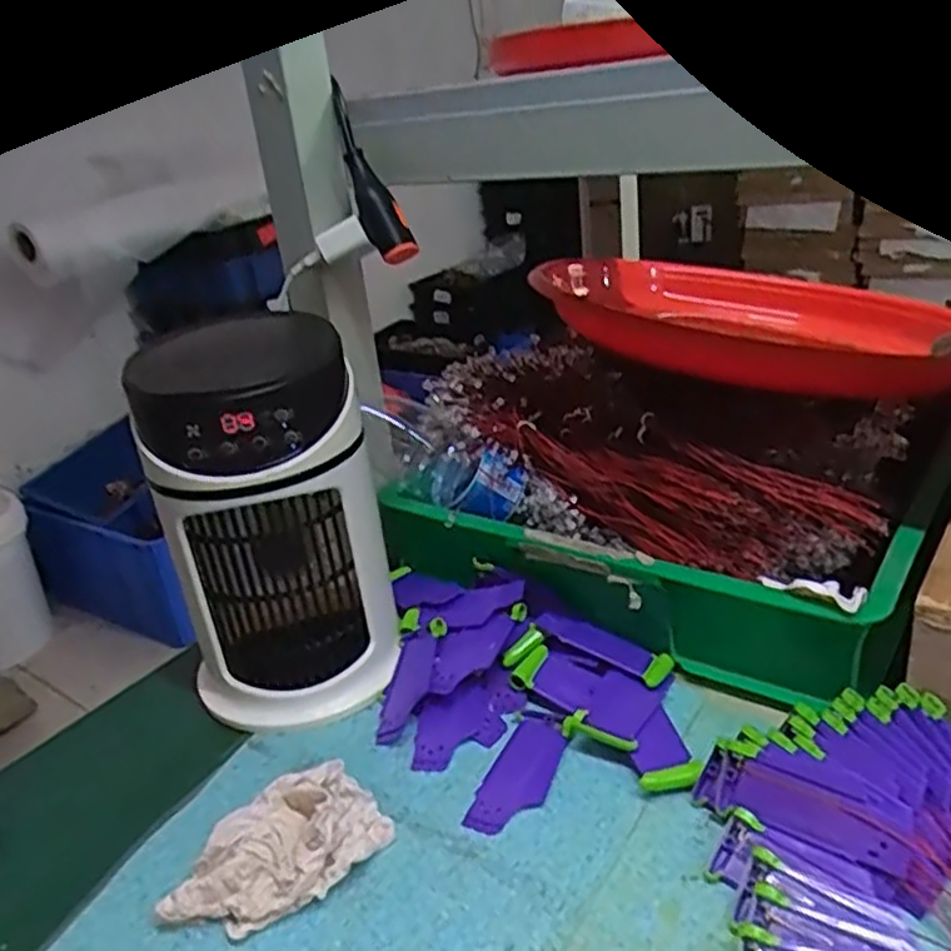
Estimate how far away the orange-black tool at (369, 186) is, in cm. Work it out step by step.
Edges: (331, 76), (416, 255)
Actual size parallel to the image plane ≈ 12.6 cm
Apparent size = √((416 − 331)² + (255 − 76)²) = 198 px
Focal length ≈ 820 px
Distance from the camera = focal length × actual size ÷ apparent size = 820 × 12.6 ÷ 198 = 52.2 cm
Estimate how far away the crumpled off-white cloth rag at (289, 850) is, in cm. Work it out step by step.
Edges: (160, 923), (355, 778)
Actual size parallel to the image plane ≈ 12.5 cm
Apparent size = √((355 − 160)² + (923 − 778)²) = 243 px
Distance from the camera = focal length × actual size ÷ apparent size = 820 × 12.5 ÷ 243 = 42.2 cm
